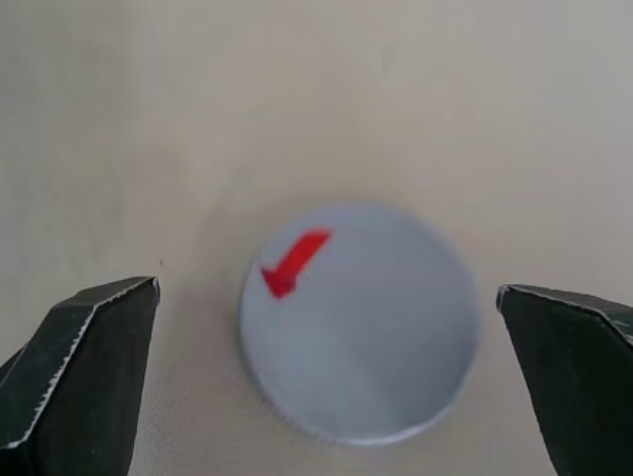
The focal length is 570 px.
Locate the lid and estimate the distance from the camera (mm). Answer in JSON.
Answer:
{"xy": [361, 322], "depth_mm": 117}

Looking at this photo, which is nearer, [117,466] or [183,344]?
[117,466]

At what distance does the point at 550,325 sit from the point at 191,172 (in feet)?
0.273

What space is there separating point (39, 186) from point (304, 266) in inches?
2.48

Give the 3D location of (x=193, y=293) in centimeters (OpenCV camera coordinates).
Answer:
(-2.6, 1.2, 11.9)

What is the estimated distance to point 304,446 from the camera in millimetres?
108

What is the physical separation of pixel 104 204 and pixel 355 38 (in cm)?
7.9

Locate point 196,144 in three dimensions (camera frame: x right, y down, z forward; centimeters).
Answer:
(-2.8, -2.2, 13.5)

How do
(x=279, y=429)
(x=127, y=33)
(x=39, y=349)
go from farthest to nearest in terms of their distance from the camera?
(x=127, y=33)
(x=279, y=429)
(x=39, y=349)

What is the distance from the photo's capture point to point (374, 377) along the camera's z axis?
113 mm

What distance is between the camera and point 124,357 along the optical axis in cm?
8.0

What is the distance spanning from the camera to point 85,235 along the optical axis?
0.403ft

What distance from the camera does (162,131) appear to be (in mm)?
135

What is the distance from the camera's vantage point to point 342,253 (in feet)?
0.401

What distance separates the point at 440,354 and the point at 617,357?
1.84 inches

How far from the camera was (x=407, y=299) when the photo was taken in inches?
4.72

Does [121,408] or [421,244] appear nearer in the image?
[121,408]

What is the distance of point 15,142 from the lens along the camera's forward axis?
0.129 metres
